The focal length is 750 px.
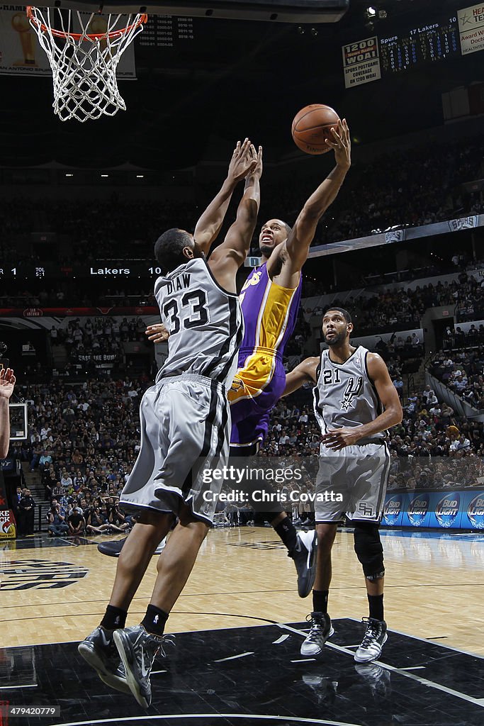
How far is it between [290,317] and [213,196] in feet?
85.2

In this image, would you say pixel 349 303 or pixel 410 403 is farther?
pixel 349 303

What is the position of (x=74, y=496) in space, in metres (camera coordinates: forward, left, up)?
(18.91, 4.26, -3.39)

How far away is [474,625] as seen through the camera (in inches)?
249

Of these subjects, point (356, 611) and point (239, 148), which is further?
point (356, 611)

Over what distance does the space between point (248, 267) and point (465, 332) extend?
9317 mm

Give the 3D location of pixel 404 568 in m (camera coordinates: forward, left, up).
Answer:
(10.34, -2.25, -2.86)

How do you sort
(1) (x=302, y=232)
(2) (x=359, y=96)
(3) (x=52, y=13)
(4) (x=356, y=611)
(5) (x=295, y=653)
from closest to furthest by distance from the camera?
1. (1) (x=302, y=232)
2. (5) (x=295, y=653)
3. (4) (x=356, y=611)
4. (3) (x=52, y=13)
5. (2) (x=359, y=96)

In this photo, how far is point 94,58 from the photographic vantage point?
16.1 m

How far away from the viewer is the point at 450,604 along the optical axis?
24.3ft

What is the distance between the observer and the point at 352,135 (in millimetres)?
29844

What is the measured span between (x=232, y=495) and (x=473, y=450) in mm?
5811

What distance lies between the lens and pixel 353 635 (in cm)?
599

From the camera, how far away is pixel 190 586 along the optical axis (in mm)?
9656

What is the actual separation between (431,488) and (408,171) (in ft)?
54.9

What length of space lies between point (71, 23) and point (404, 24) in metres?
12.9

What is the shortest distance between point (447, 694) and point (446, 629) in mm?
1956

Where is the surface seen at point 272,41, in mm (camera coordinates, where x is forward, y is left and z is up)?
(24281, -992, 10464)

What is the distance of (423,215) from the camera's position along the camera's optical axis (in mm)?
26953

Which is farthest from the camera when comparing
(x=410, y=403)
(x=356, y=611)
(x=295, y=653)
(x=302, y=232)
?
(x=410, y=403)

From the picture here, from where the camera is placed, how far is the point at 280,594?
8.51 m

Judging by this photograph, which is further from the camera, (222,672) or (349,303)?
(349,303)

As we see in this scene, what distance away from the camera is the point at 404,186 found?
2842cm
